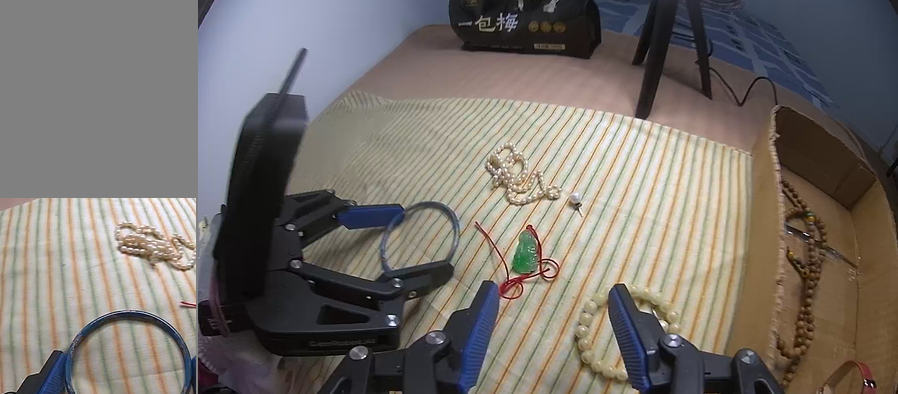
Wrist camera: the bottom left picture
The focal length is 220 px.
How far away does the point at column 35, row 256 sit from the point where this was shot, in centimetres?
15.8 cm or so.
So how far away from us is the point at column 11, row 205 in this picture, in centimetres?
It's 20.1 cm away.
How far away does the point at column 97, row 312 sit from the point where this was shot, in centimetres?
Maybe 13.3 cm.
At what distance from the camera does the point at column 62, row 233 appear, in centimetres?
The point at column 62, row 233 sits about 16.9 cm away.
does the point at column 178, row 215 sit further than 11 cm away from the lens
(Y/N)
Y
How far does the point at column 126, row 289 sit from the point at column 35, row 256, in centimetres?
Straight line: 7.3 cm.
